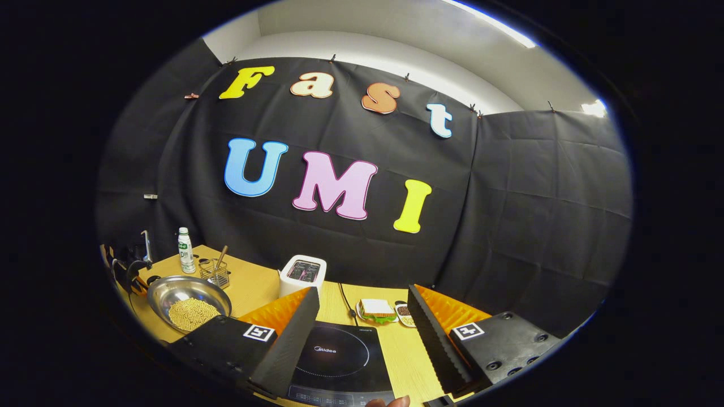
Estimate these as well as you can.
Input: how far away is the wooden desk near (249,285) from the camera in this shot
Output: 53.5 cm
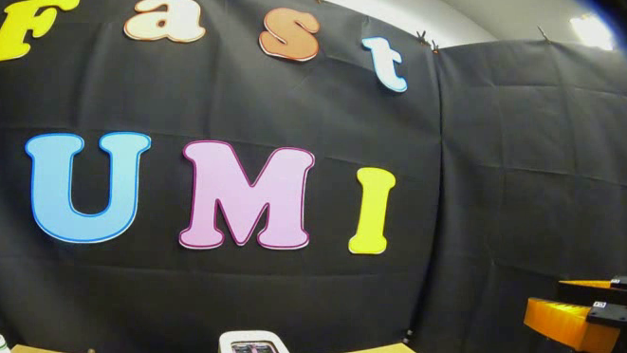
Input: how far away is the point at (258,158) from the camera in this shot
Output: 80.1 cm
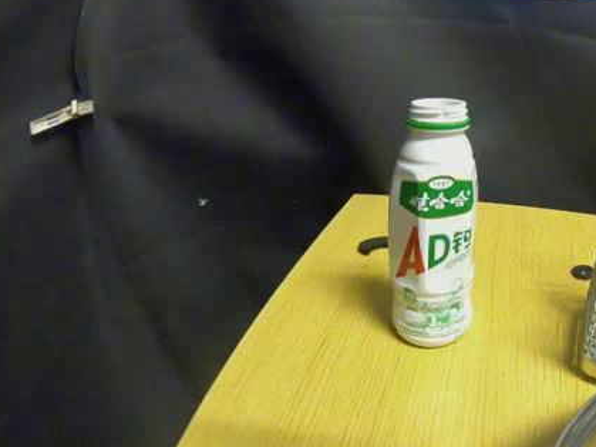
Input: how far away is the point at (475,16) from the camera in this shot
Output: 50.9 cm
